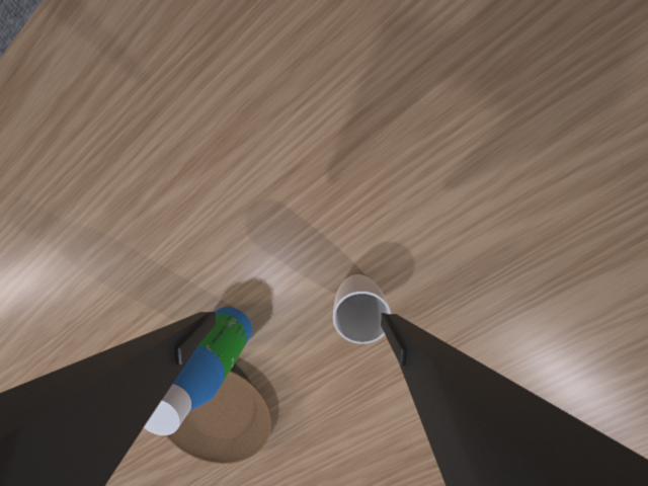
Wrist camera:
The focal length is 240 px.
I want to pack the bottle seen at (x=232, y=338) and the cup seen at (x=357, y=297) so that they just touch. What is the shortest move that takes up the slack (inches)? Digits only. 3.9
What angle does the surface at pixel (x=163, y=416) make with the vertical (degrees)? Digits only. 90
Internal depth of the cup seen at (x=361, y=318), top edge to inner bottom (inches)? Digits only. 1.9
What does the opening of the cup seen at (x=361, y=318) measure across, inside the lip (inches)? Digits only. 1.6
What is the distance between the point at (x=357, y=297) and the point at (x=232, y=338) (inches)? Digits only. 4.9
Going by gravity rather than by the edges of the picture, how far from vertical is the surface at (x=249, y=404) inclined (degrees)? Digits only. 90
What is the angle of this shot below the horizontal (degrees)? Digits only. 76
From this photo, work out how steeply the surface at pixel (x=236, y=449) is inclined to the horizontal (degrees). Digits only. 33
